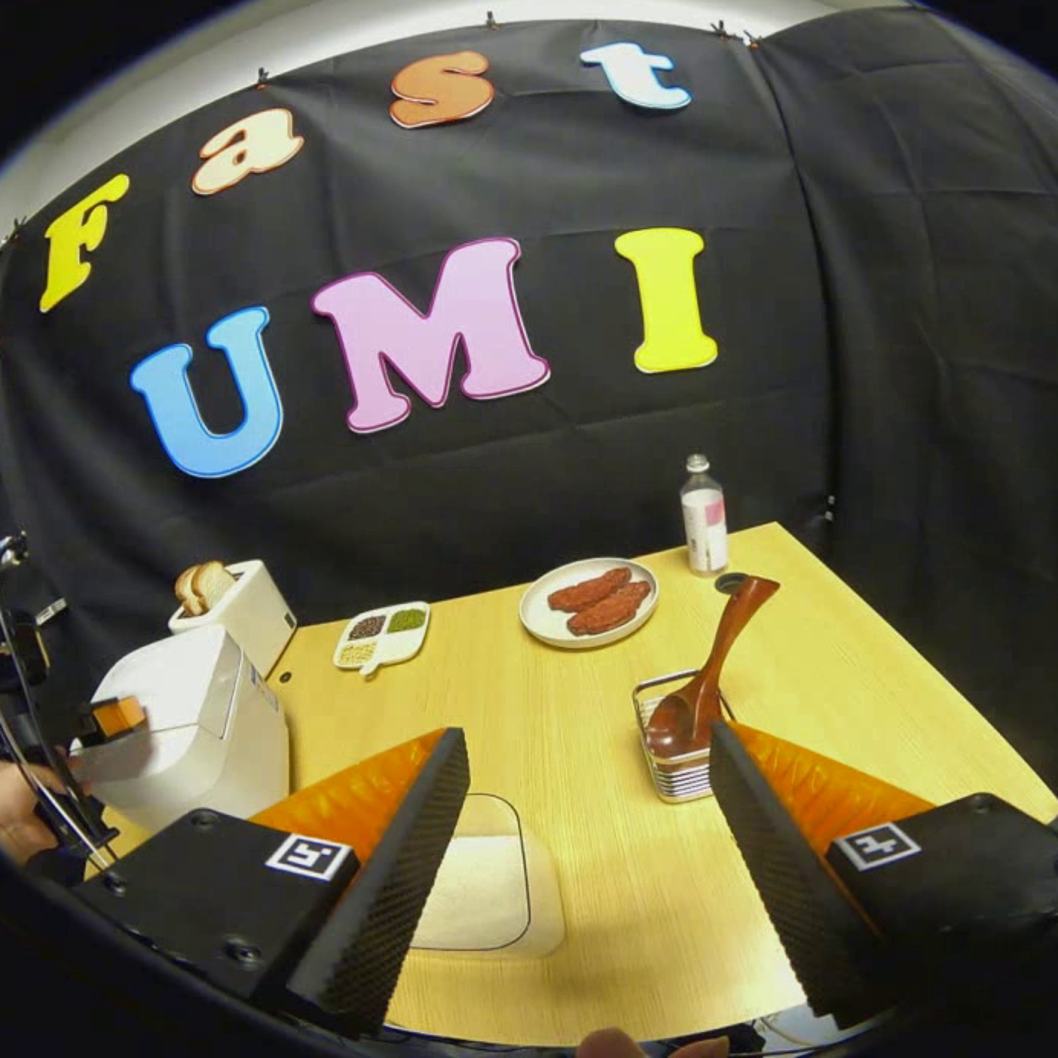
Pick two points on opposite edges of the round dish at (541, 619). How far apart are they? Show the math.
Actual size ≈ 19.8 cm
Edge pixels: (520, 603), (656, 603)
Size in pixels = 656 - 520 = 136 px
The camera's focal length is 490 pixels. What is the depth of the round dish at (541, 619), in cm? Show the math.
Depth = focal length · actual size / size in pixels = 490 · 19.8 / 136 = 71.3 cm
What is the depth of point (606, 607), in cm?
65.4
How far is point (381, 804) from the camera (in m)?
0.089
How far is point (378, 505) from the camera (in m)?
0.806
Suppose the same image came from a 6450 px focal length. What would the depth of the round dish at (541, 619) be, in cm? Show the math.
Depth = focal length · actual size / size in pixels = 6450 · 19.8 / 136 = 939.0 cm
